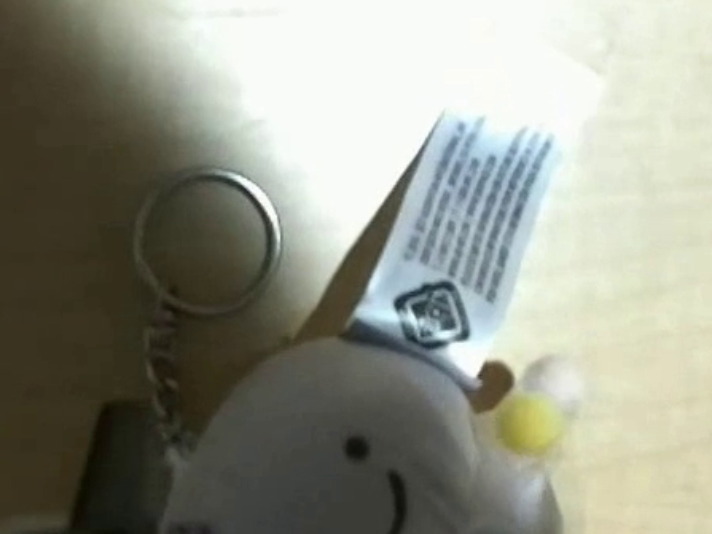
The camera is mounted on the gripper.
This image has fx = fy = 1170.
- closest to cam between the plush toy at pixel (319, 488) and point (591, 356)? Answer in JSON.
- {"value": "plush toy at pixel (319, 488)"}
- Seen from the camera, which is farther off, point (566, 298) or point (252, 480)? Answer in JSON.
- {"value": "point (566, 298)"}
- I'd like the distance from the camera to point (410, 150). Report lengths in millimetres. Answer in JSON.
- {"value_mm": 230}
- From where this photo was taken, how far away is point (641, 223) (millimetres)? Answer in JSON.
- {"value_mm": 242}
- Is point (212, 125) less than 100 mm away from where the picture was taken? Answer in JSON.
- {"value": false}
